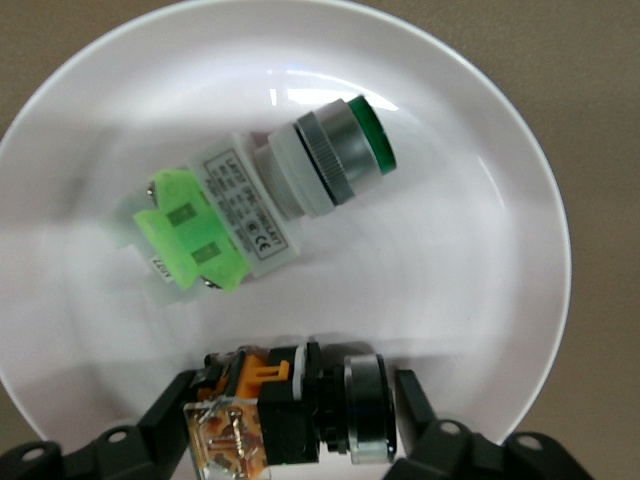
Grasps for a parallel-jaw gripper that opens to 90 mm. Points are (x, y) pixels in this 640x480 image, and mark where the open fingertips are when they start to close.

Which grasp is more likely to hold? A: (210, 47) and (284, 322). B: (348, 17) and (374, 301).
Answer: A

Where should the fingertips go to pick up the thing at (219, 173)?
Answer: [[202, 105], [297, 273]]

